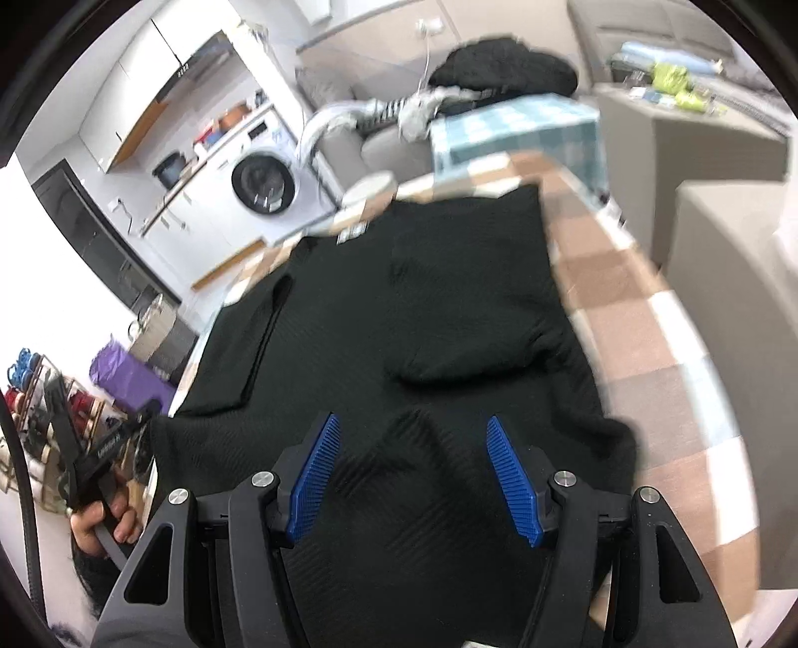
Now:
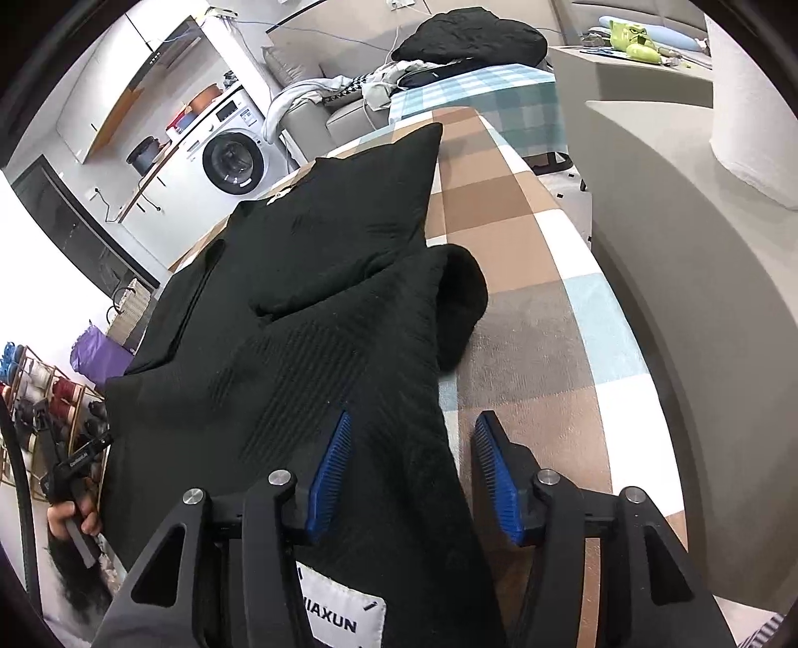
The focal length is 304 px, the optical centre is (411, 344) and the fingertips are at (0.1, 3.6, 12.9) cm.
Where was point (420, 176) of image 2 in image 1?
[536, 245]
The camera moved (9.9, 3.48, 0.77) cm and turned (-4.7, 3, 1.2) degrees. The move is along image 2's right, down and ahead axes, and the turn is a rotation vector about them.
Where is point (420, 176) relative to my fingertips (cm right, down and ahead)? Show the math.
Match in image 1: (536, 245)
Lens distortion: too large to triangulate
Estimated depth ≈ 25.5 cm
Right of the camera ≈ 0.9 cm
Down from the camera ≈ -15.8 cm
From the fingertips = (right, down, depth) − fingertips = (0.9, -15.8, 25.5) − (0.1, 3.6, 12.9) = (0.8, -19.4, 12.6) cm
Between the fingers? no
